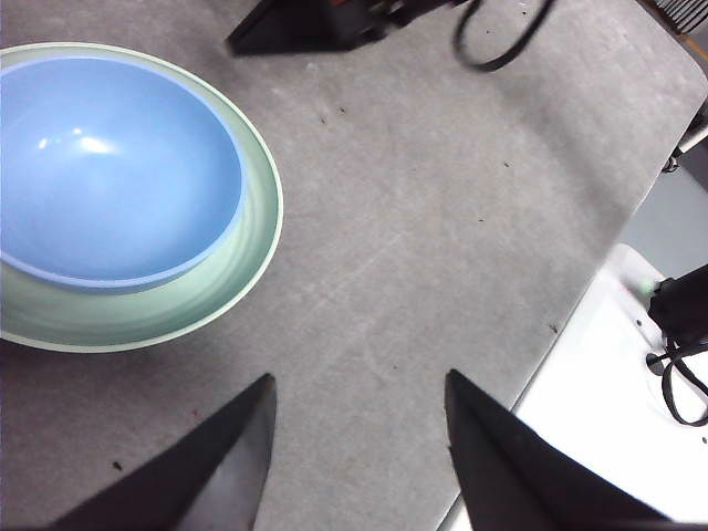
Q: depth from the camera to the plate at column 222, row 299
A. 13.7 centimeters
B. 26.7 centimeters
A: B.
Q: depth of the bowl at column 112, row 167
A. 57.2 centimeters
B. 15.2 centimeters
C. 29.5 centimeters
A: C.
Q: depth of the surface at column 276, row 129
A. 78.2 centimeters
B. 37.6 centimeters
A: B.
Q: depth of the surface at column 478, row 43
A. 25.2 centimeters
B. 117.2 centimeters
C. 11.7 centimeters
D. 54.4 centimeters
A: D.
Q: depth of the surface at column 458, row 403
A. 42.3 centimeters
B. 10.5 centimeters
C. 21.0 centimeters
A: B.
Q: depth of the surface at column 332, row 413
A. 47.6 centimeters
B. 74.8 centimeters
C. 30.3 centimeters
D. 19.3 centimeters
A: C.
